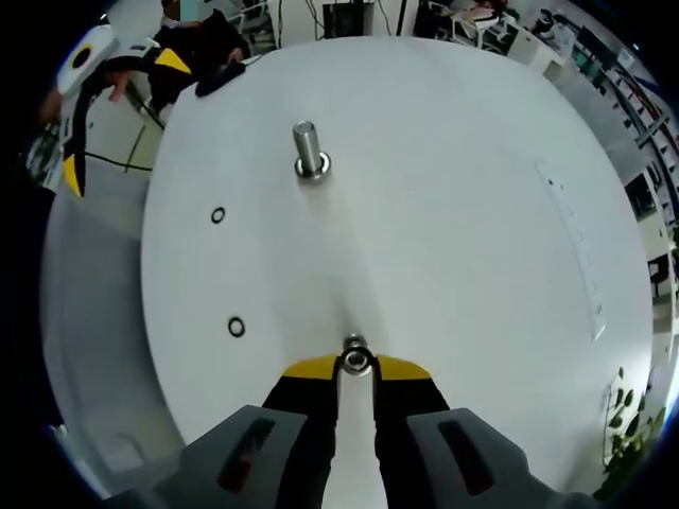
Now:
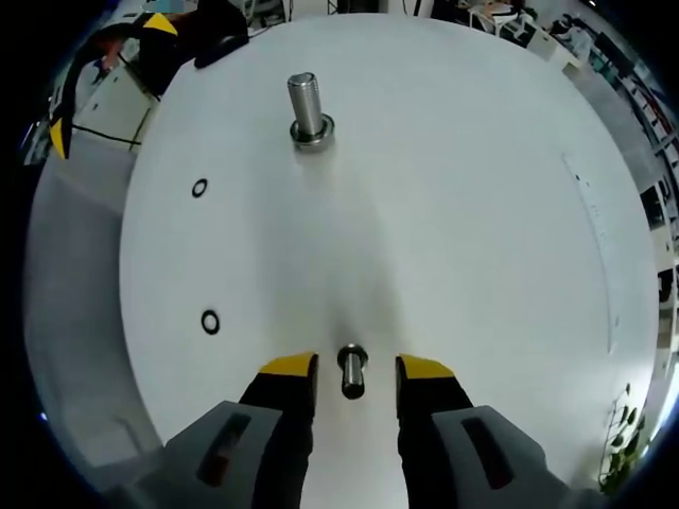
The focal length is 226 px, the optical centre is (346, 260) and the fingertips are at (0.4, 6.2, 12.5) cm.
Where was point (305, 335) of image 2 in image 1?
[316, 338]
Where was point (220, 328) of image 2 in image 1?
[245, 332]
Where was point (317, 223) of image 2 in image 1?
[321, 244]
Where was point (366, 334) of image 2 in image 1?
[366, 335]
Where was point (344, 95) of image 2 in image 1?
[336, 121]
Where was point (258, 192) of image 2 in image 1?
[269, 219]
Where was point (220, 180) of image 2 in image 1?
[233, 206]
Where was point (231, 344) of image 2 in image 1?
[255, 345]
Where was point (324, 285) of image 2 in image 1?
[327, 295]
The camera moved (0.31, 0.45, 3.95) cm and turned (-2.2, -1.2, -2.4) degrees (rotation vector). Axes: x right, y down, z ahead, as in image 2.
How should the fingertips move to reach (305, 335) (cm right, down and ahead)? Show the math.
Match in image 1: (316, 338)
Lens distortion: too large to triangulate
Depth by eye ~ 14.0 cm
Right of the camera ~ -2.7 cm
Down from the camera ~ 4.9 cm
Offset = (right, down, depth) - fingertips = (-2.7, 4.9, 14.0) - (0.4, 6.2, 12.5) = (-3.1, -1.3, 1.5) cm
Between the fingers? maybe
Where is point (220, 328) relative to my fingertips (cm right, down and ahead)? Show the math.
Match in image 1: (245, 332)
Lens distortion: too large to triangulate
Depth by eye ~ 14.1 cm
Right of the camera ~ -9.2 cm
Down from the camera ~ 5.0 cm
Offset = (right, down, depth) - fingertips = (-9.2, 5.0, 14.1) - (0.4, 6.2, 12.5) = (-9.6, -1.2, 1.6) cm
Between the fingers? no
